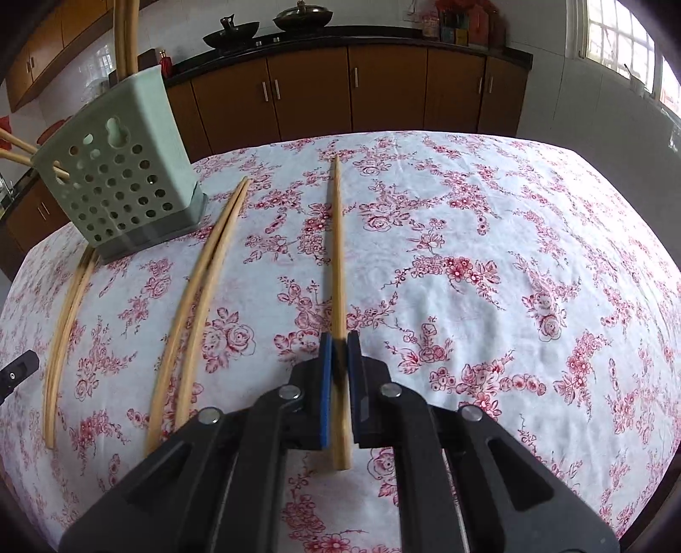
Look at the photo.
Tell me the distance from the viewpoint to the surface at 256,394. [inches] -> 4.5 in
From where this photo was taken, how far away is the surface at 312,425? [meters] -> 0.065 m
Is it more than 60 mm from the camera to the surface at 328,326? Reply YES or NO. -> YES
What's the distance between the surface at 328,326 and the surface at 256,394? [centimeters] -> 5.1 cm
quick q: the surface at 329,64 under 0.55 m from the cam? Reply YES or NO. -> NO
